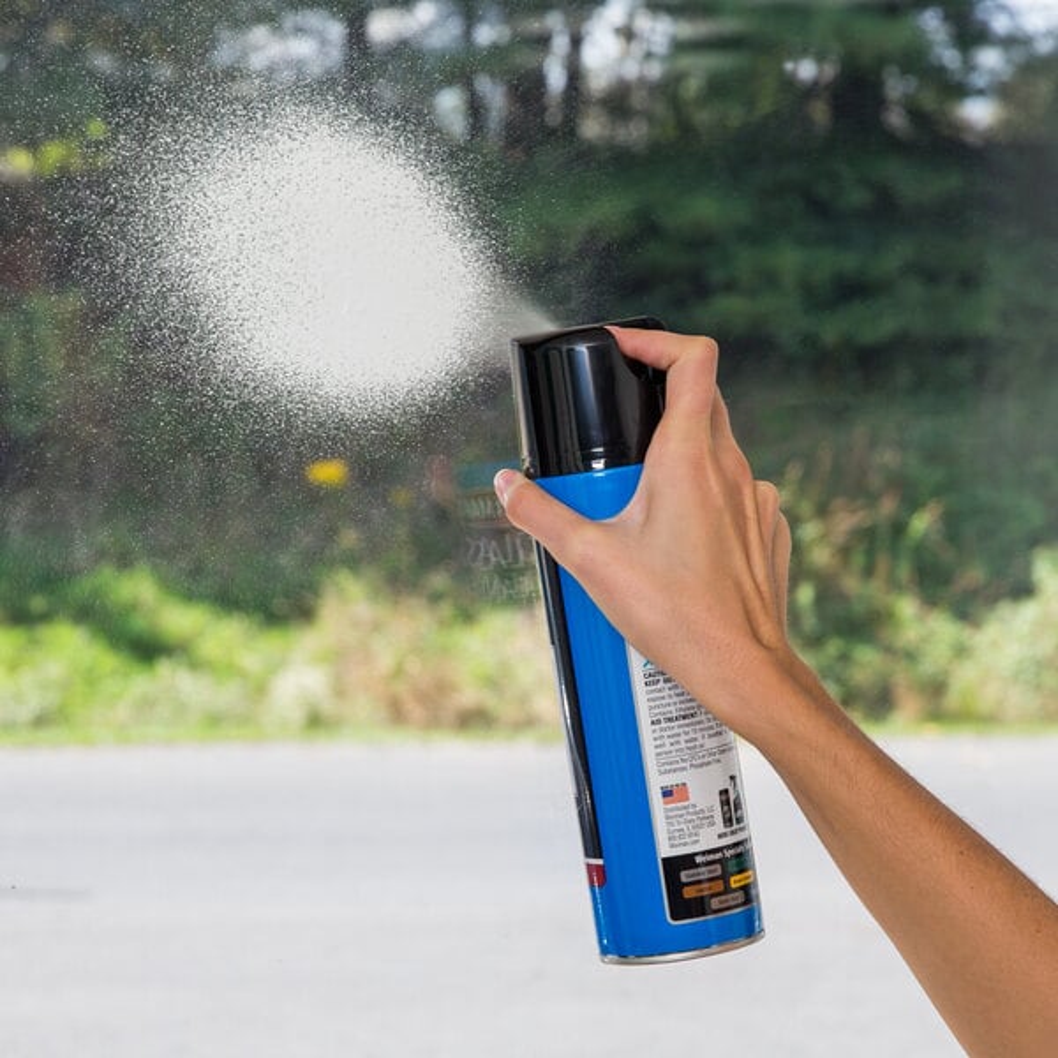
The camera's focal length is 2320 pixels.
the aerosol spray can @ <619, 690> depth from viewpoint: 92.8 centimeters
d(the aerosol spray can @ <619, 690>, the black plastic cap @ <584, 401>): 11.9 centimeters
measured depth of the black plastic cap: 89.8 centimeters
estimated depth of point <690, 242>: 118.9 centimeters
point <471, 711> distance to camera: 120.2 centimeters
